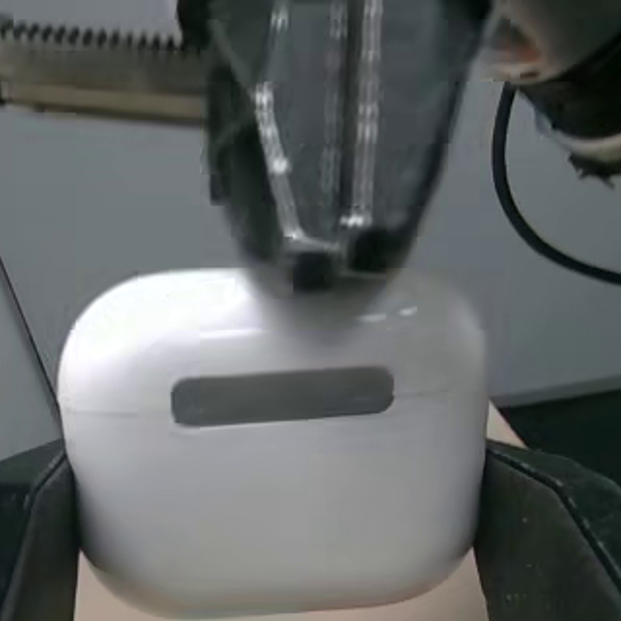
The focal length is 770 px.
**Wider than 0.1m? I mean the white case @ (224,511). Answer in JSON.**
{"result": false}

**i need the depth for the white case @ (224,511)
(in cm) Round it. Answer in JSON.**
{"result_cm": 9}

